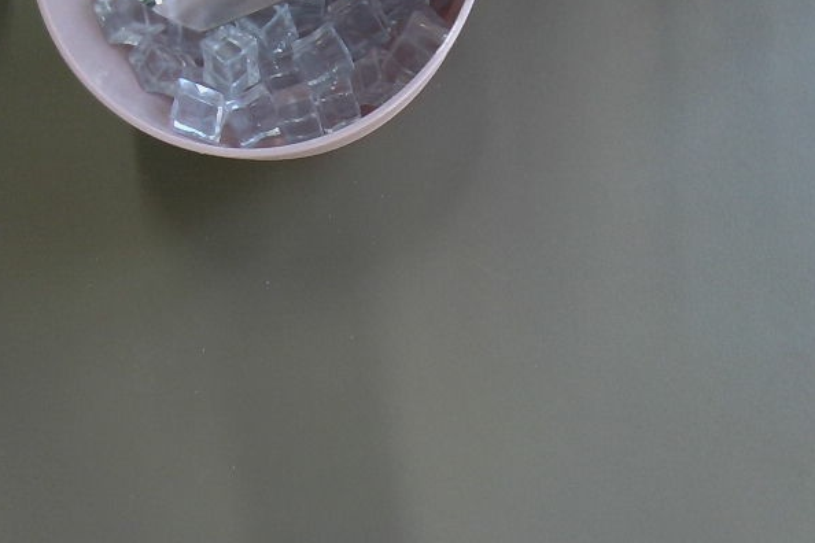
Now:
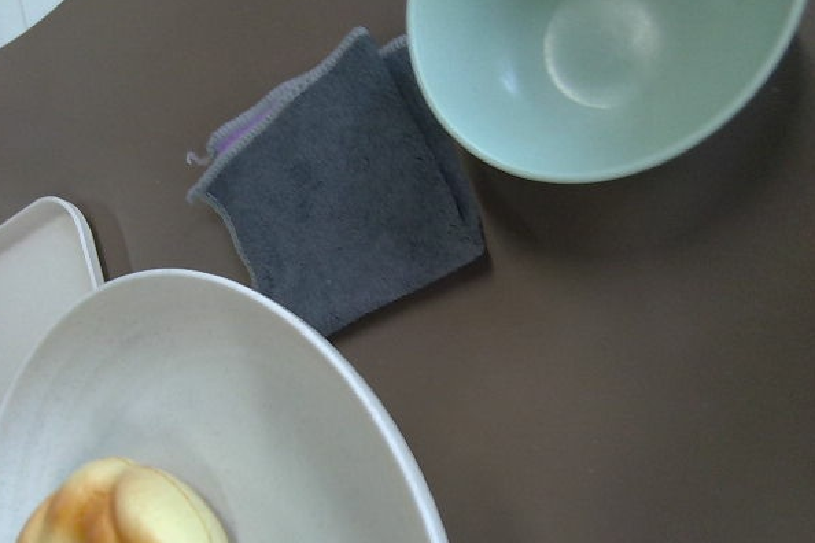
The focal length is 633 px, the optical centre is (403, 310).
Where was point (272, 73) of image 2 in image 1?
out of view
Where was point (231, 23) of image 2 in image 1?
out of view
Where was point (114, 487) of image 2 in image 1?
out of view
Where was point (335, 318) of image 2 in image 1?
out of view
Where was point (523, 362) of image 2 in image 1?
out of view
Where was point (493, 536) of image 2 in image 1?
out of view
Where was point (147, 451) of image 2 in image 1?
out of view
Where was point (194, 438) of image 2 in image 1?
out of view
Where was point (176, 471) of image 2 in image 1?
out of view
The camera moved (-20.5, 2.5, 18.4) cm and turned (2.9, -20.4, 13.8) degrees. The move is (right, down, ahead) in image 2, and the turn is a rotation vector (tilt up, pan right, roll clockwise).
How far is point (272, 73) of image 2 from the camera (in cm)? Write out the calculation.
Same point in image 1: out of view, so can't triangulate
Depth ≈ 34.1 cm
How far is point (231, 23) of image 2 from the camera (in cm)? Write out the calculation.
Same point in image 1: out of view, so can't triangulate
Depth ≈ 35.6 cm
